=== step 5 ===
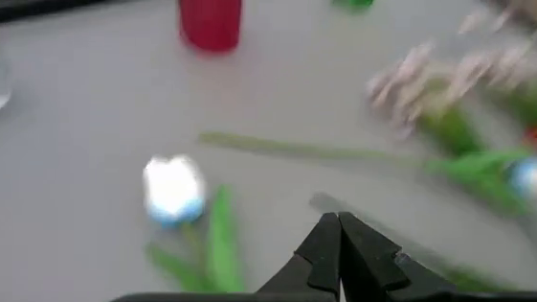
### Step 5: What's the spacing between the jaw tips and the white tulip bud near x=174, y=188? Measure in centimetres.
roughly 13.3cm

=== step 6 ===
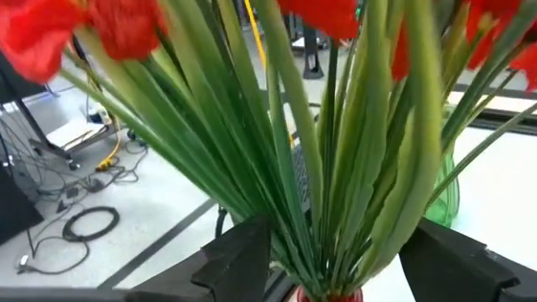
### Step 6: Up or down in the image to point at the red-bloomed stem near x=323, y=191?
up

